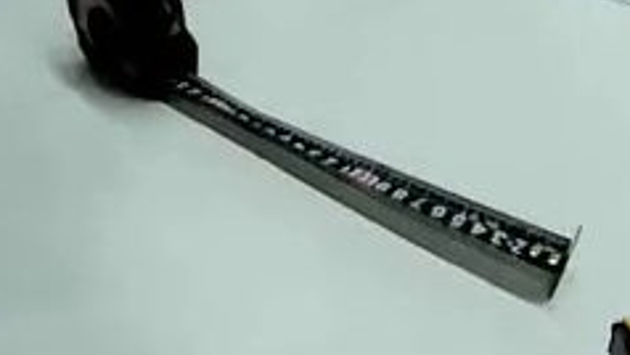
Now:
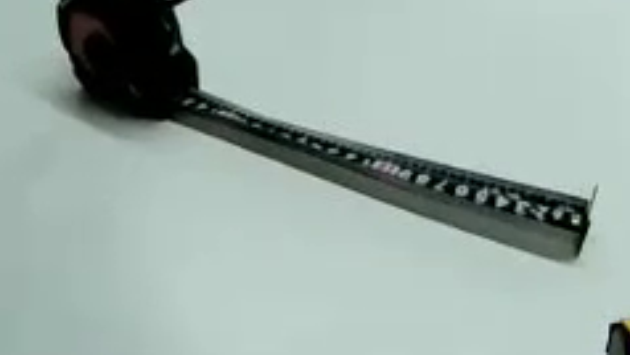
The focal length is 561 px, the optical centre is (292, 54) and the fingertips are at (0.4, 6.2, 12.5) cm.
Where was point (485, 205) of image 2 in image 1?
[460, 230]
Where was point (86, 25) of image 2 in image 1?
out of view
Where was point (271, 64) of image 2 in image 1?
[276, 59]
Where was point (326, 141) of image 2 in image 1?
[310, 142]
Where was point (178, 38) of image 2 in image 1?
[180, 21]
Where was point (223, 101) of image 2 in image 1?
[217, 90]
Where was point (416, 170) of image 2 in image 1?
[396, 184]
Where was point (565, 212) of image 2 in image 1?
[543, 250]
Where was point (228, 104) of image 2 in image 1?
[222, 93]
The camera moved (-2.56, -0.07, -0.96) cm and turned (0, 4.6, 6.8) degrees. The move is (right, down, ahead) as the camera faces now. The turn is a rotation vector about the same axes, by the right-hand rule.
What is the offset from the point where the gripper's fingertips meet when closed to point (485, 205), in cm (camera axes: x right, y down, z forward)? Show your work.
Same point in image 1: (460, 230)
Lens distortion: significant, but it mostly cancels in the depth
With the camera's turn undone = (460, 230) rotated by (0, -4.6, -6.8) degrees = (431, 208)
Shift in x = 431 − 485 = -54 px
Pixels from centre = 431 − 292 = 139 px
Depth = (focal length × move right − pixels from centre × move ahead) / shift = (561 × (-2.56) − 139 × (-0.96)) / (-54) = (-1436.16 − (-133.44)) / (-54) = -1302.72 / (-54) = 24.1 cm
Right of the camera ≈ 8.9 cm
Down from the camera ≈ 6.9 cm
Offset = (right, down, depth) − fingertips = (8.9, 6.9, 24.1) − (0.4, 6.2, 12.5) = (8.5, 0.7, 11.6) cm
If I closed now, would that point be between the fingertips? no
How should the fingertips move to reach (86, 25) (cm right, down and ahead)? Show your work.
Same point in image 1: out of view, so can't triangulate
Estimated depth ≈ 32.2 cm
Right of the camera ≈ -12.4 cm
Down from the camera ≈ -1.8 cm
Offset = (right, down, depth) − fingertips = (-12.4, -1.8, 32.2) − (0.4, 6.2, 12.5) = (-12.8, -8.0, 19.7) cm
If I closed now, would that point be between the fingertips? no
